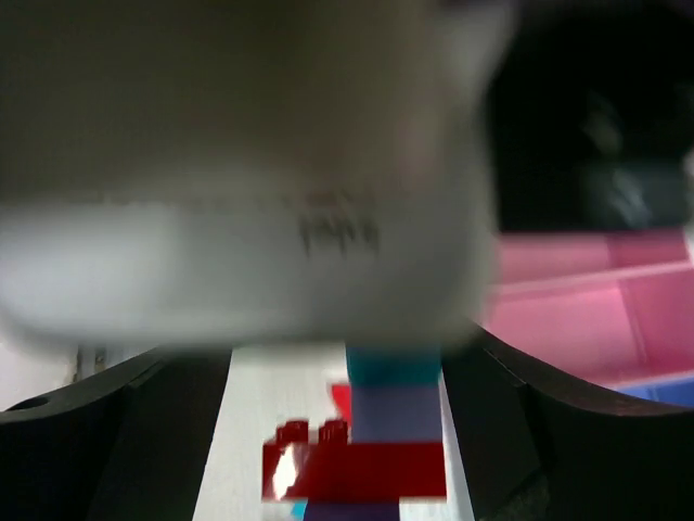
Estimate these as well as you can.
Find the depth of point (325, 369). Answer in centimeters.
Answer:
It's roughly 33.6 cm from the lens.
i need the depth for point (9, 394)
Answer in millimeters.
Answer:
Around 313 mm.
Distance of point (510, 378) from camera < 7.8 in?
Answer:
Yes
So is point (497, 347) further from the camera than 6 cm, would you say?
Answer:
Yes
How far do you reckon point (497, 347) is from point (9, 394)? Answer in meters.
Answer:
They're about 0.364 m apart.
